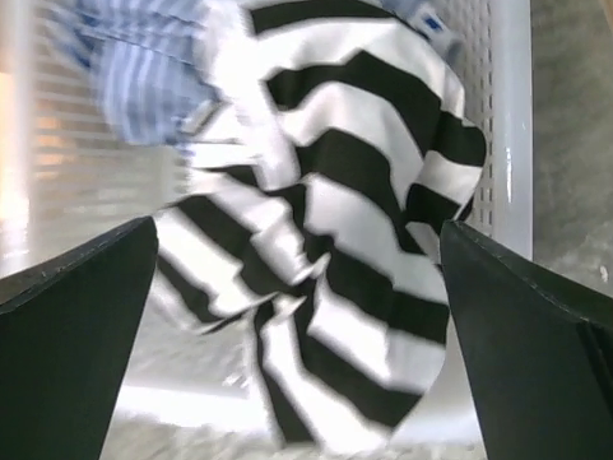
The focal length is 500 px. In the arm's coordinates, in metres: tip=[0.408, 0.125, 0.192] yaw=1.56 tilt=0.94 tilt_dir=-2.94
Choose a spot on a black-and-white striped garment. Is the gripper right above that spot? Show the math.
Black-and-white striped garment: pixel (338, 153)
Where the gripper would land: (327, 222)
Offset right in the image ≈ 0.003 m
Offset up in the image ≈ 0.026 m
Image right, in the arm's axes = (cos(yaw), sin(yaw)) = (cos(1.56), sin(1.56)) = (0.011, 1.000)
Image up, in the arm's axes = (-sin(yaw), cos(yaw)) = (-1.000, 0.011)
Move = offset right × image right + offset up × image up = 0.003 × (0.011, 1.000) + 0.026 × (-1.000, 0.011) = (-0.026, 0.003) m
New position = tip + move = (0.408, 0.125) + (-0.026, 0.003) = (0.382, 0.128) m
Length of the move = √((-0.026)² + 0.003²) = 0.026 m
Lined up (within 0.02 m)? 0.026 ≥ 0.02, so no
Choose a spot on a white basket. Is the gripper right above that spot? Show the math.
White basket: pixel (75, 184)
Where the gripper would land: (327, 222)
Offset right in the image ≈ -0.173 m
Offset up in the image ≈ 0.015 m
Image right, in the arm's axes = (cos(yaw), sin(yaw)) = (cos(1.56), sin(1.56)) = (0.011, 1.000)
Image up, in the arm's axes = (-sin(yaw), cos(yaw)) = (-1.000, 0.011)
Move = offset right × image right + offset up × image up = -0.173 × (0.011, 1.000) + 0.015 × (-1.000, 0.011) = (-0.017, -0.173) m
New position = tip + move = (0.408, 0.125) + (-0.017, -0.173) = (0.391, -0.048) m
Length of the move = √((-0.017)² + (-0.173)²) = 0.174 m
Lined up (within 0.02 m)? 0.174 ≥ 0.02, so no
